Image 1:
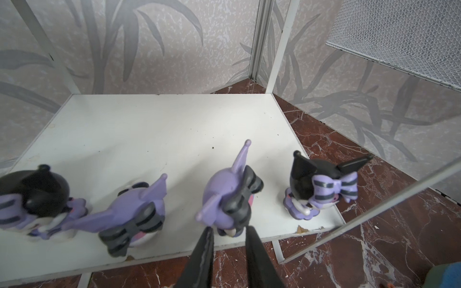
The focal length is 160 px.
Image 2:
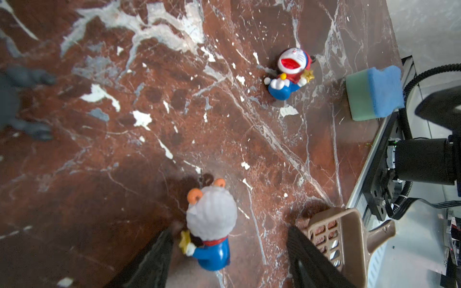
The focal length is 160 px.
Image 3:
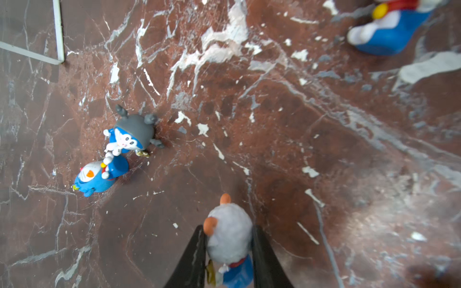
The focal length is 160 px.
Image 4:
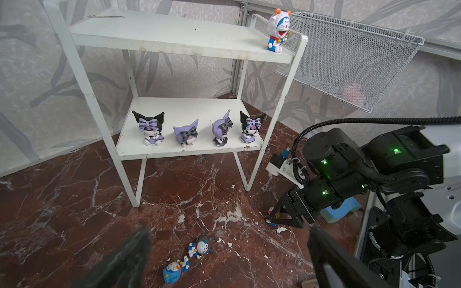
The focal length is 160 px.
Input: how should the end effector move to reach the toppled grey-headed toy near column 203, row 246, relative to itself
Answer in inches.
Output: Approximately 2.0 in left, 9.0 in down and 5.6 in forward.
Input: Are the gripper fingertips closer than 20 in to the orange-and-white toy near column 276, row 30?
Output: Yes.
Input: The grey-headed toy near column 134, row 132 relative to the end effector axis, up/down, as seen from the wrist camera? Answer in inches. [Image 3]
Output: You need 1.5 in up.
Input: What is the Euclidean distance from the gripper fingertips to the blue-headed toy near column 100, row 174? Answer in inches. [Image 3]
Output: 5.3 in from the fingertips.
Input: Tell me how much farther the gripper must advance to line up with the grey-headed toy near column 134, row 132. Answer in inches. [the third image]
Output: The grey-headed toy near column 134, row 132 is 2.2 in ahead.
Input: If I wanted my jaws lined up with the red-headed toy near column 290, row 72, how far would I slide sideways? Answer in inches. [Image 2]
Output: I'd say 2.1 in right.
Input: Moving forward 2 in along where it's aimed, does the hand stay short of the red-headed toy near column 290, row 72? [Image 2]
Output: Yes.
